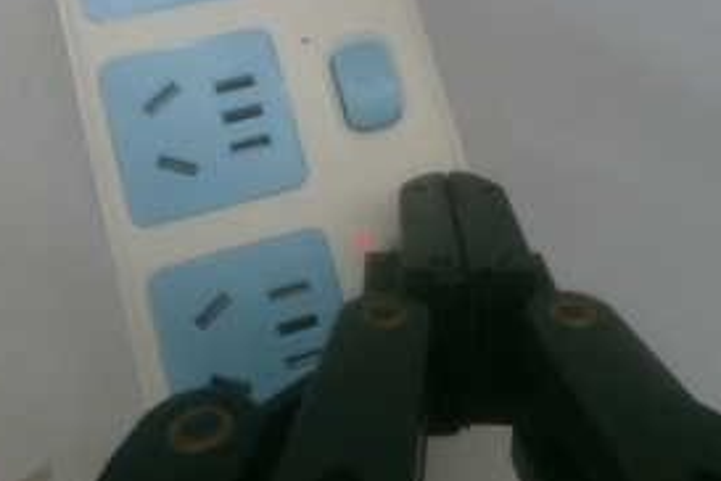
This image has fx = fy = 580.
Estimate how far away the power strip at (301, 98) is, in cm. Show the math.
True size ≈ 6.8 cm
Opposite edges: (91, 145), (434, 70)
Apparent size = √((434 - 91)² + (145 - 70)²) = 351 px
Depth = focal length × true size / apparent size = 580 × 6.8 / 351 = 11.2 cm
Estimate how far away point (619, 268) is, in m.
0.145
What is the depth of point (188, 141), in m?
0.109
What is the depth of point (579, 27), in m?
0.155
